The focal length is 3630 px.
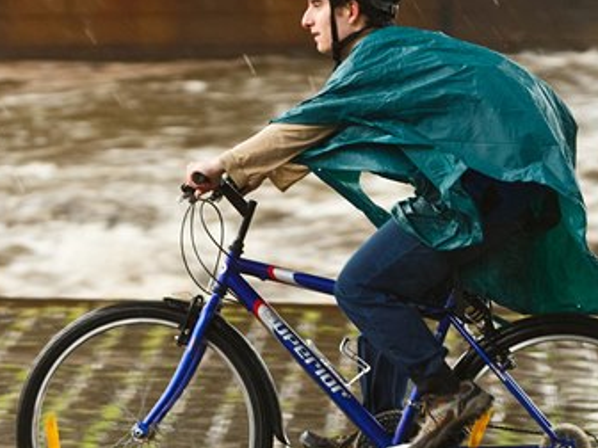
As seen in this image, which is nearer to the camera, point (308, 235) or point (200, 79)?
point (308, 235)

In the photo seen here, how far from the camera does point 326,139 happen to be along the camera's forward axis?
10.3 m

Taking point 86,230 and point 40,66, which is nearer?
point 86,230

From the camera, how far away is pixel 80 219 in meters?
25.2

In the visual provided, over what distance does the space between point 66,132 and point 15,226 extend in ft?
24.5

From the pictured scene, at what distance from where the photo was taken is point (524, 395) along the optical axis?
10.5 metres

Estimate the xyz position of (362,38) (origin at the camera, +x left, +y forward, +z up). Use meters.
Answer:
(-0.18, 10.38, 0.53)

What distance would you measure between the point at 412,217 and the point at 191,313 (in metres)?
0.88

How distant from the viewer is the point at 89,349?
10.8 m

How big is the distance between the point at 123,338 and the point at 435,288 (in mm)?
1047

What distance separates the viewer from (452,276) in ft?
34.0

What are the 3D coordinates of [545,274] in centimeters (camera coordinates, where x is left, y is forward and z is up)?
(-71, 1045, -15)

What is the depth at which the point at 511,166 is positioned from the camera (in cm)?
993

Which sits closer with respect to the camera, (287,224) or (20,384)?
(20,384)

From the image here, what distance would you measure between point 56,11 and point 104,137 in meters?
8.20

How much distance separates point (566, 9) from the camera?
130 feet

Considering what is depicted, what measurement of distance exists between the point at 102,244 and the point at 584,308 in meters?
13.4

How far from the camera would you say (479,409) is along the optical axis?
10439 millimetres

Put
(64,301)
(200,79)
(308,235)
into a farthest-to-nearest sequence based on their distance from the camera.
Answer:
(200,79)
(308,235)
(64,301)

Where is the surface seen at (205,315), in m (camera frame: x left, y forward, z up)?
(0.28, 10.72, -0.27)

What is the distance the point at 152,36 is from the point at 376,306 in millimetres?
29410

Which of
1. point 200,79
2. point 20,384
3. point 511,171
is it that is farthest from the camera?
point 200,79

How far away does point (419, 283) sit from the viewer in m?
10.3
